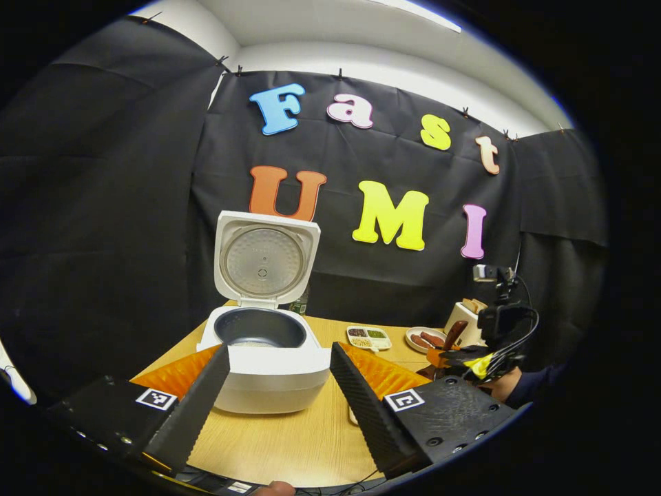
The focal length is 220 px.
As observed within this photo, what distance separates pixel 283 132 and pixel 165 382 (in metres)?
0.98

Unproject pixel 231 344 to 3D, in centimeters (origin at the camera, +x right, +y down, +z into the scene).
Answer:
(-21.8, 25.4, 42.4)

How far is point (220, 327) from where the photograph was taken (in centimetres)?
37.3

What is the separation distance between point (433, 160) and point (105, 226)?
4.403 feet

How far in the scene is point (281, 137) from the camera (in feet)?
2.63

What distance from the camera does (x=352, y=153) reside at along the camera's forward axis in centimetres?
84.9

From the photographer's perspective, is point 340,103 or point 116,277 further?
point 340,103

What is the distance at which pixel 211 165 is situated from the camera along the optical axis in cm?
75.2

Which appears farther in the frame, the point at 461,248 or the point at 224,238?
the point at 461,248

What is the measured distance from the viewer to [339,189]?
85.7 centimetres

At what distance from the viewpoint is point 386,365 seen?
0.361 feet

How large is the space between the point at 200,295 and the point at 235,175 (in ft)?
2.02

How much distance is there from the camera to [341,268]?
0.88m

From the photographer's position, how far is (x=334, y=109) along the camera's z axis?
0.81 meters

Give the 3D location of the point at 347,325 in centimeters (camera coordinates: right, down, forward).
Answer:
(7.3, 33.2, 79.1)

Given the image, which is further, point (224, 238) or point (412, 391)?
point (224, 238)

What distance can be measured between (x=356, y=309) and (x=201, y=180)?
899 millimetres

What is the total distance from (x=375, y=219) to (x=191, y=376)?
34.37 inches

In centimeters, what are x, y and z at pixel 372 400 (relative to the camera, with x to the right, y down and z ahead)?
(2.3, 7.5, 7.4)

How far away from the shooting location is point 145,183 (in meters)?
0.55

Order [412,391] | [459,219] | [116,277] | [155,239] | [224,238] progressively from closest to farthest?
[412,391], [224,238], [116,277], [155,239], [459,219]

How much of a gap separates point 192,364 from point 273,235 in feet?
1.23

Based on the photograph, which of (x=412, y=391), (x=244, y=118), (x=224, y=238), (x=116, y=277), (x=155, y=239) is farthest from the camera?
(x=244, y=118)
